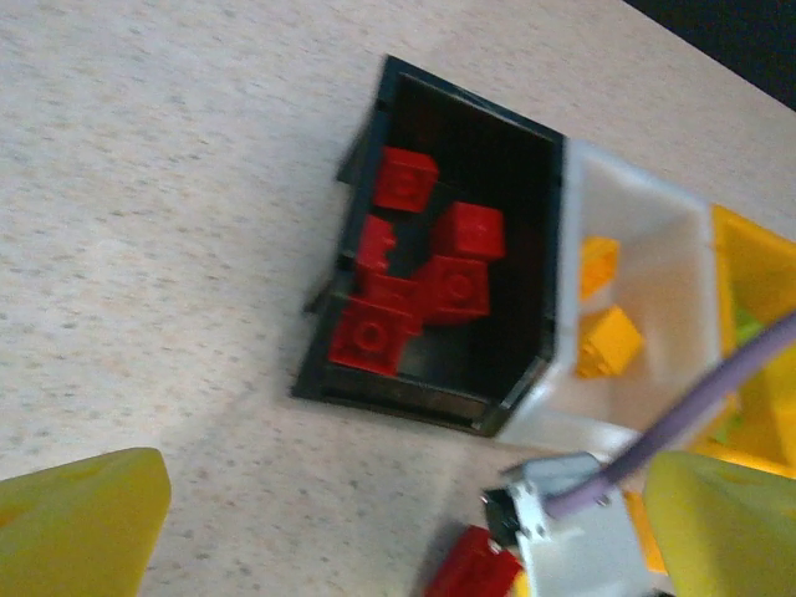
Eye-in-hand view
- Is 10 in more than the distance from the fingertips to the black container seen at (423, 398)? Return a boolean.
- True
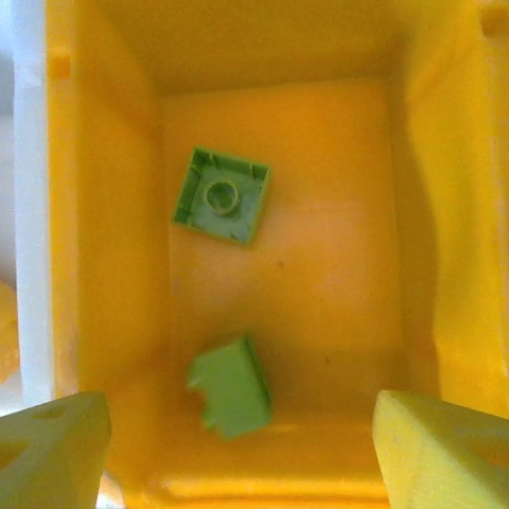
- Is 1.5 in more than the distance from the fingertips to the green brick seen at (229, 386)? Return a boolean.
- False
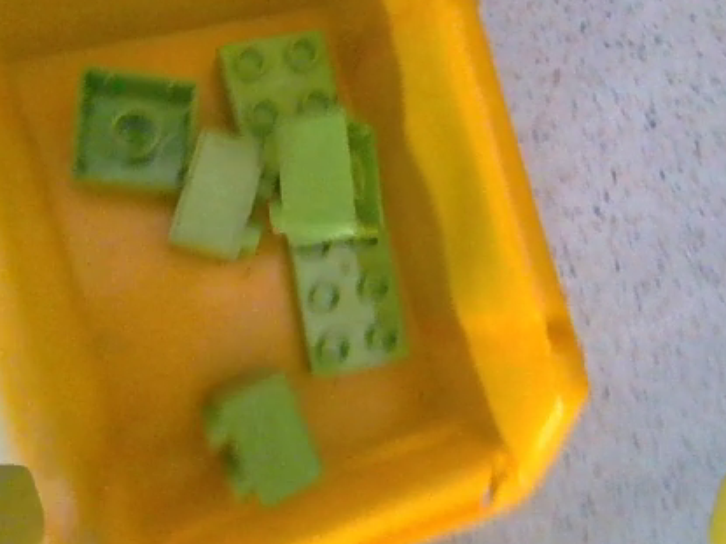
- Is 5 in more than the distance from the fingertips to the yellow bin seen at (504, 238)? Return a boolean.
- True
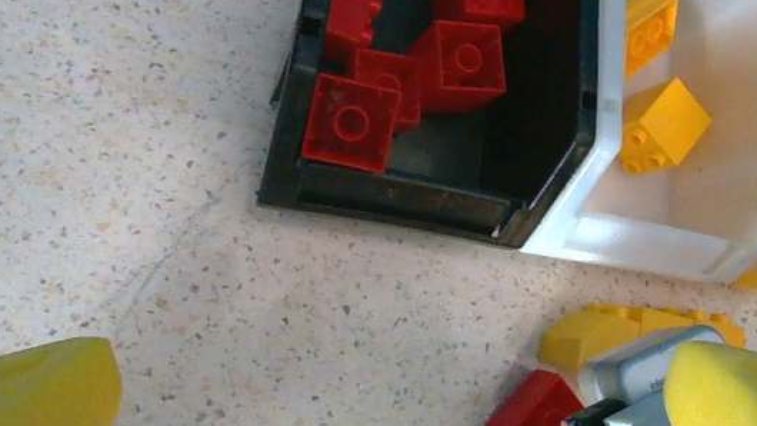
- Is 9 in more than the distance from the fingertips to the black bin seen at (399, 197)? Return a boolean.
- True
